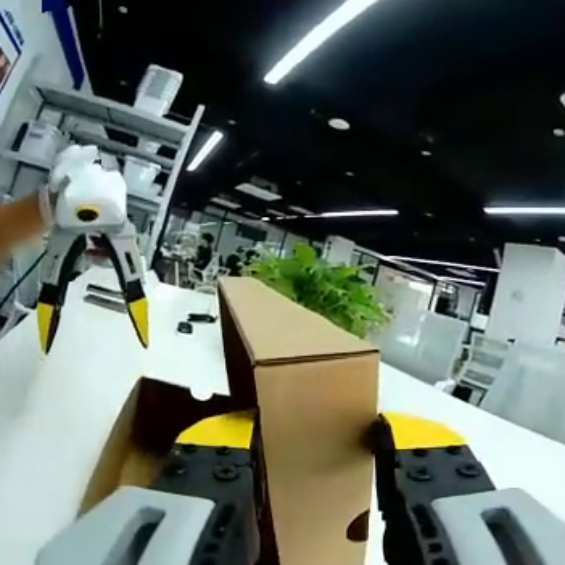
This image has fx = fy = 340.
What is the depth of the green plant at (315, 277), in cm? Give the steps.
Real span ≈ 31.3 cm
Opposite edges: (274, 255), (385, 317)
Apparent span = √((385 - 274)² + (317 - 255)²) = 127 px
Distance = focal length × real span / apparent span = 340 × 31.3 / 127 = 83.8 cm
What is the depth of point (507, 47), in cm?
160.2
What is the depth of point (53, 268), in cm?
28.0
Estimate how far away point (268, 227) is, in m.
5.239
